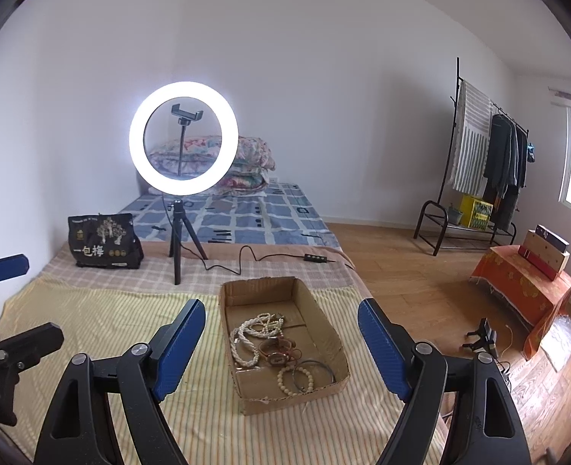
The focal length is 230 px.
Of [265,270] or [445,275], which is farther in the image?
[445,275]

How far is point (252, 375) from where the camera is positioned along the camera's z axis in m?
0.323

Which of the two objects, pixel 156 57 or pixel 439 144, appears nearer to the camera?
pixel 156 57

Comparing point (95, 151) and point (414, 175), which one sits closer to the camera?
point (95, 151)

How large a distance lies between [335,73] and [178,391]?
196.0 centimetres

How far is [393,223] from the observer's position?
2047 mm

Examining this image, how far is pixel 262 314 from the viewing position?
453 millimetres

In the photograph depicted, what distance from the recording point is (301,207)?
1254mm

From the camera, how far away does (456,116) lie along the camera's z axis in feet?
4.302

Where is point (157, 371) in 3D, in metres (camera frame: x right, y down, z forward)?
(-0.044, 0.048, 0.062)

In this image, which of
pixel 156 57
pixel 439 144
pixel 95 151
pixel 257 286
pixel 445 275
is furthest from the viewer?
pixel 439 144

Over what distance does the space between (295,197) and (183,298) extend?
1055mm

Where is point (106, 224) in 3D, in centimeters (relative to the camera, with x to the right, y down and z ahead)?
(-48.0, -2.4, 49.4)

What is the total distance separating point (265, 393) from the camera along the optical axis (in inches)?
11.64

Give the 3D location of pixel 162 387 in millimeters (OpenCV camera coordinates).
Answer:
(-43, 54, 60)

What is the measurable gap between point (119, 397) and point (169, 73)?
6.020 feet

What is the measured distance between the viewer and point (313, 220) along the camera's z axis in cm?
107.7

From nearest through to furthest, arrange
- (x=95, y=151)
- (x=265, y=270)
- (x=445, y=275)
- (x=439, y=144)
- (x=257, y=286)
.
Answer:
(x=257, y=286), (x=265, y=270), (x=95, y=151), (x=445, y=275), (x=439, y=144)

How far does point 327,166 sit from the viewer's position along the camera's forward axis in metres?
1.776

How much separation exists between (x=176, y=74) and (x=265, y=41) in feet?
2.322

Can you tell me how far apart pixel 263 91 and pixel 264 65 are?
0.711 ft

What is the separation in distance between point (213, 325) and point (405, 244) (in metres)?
1.727

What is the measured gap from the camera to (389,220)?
203.0 cm
